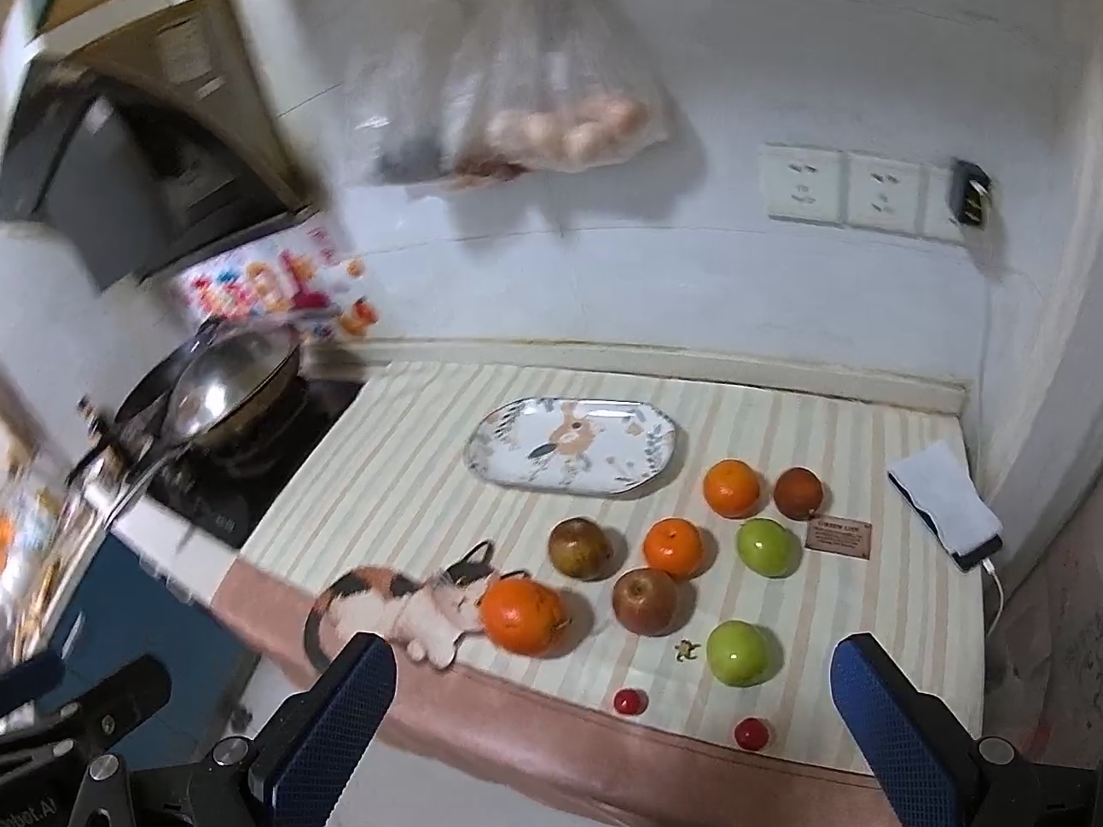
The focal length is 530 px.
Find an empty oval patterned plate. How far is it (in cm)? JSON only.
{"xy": [576, 445], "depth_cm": 66.5}
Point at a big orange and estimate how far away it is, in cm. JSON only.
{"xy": [525, 614], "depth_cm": 45.6}
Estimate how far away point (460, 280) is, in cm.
72.6
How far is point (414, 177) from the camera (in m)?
0.48
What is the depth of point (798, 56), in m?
0.35
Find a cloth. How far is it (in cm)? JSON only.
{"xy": [947, 515], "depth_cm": 49.2}
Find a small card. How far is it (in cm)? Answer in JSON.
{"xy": [840, 539], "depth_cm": 52.1}
